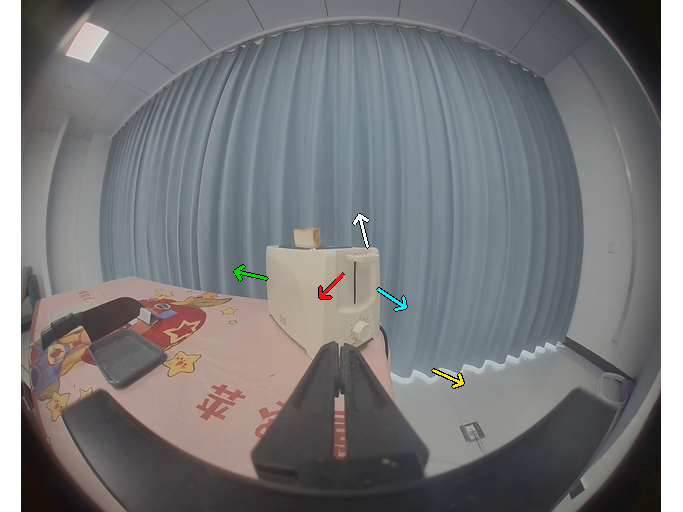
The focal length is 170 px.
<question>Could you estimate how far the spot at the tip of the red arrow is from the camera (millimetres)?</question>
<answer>Roughly 211 mm from the viewpoint.</answer>
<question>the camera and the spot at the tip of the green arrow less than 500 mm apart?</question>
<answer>nope</answer>
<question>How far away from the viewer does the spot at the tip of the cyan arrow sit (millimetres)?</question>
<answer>Its depth is about 941 mm.</answer>
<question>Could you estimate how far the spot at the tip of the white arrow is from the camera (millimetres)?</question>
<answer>898 mm or so.</answer>
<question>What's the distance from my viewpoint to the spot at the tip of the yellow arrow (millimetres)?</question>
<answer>Roughly 850 mm.</answer>
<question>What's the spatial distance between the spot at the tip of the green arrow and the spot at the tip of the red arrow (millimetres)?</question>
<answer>My estimate is 1050 mm.</answer>
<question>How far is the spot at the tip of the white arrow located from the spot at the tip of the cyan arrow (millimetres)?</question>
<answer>approx 580 mm</answer>
